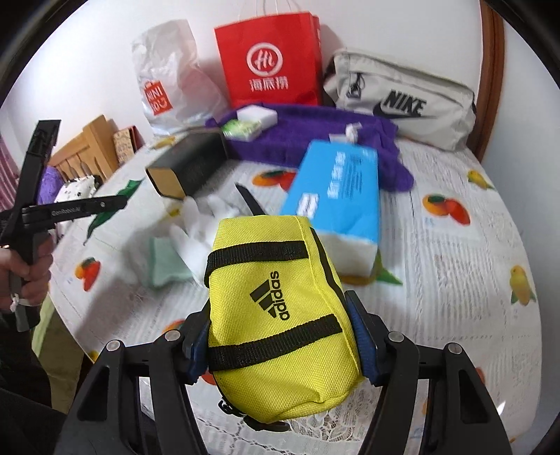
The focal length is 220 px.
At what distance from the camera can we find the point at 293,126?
0.42 m

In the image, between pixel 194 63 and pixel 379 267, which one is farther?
pixel 194 63

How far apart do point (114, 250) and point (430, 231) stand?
434mm

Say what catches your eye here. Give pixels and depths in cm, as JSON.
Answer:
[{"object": "thin black strip", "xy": [250, 203], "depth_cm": 27.6}, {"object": "blue tissue pack", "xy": [336, 196], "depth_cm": 18.4}]

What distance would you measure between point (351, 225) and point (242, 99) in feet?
1.60

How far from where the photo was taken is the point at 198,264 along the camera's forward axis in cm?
19.5

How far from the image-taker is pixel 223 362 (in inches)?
2.94

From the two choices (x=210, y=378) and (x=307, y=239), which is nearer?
(x=307, y=239)

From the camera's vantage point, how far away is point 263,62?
37.2 cm

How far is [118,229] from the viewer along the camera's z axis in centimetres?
27.9

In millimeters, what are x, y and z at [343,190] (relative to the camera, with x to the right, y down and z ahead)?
(53, -43, 187)

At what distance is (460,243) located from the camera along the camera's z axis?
8.00 inches

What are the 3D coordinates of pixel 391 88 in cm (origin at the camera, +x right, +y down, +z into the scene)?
(21.6, -30.2, 31.9)

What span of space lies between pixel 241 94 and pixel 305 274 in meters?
0.53

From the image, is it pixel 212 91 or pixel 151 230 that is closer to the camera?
pixel 151 230

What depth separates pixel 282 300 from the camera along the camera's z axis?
9.6 centimetres

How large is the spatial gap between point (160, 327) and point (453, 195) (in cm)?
42.6

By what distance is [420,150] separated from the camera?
13.52 inches
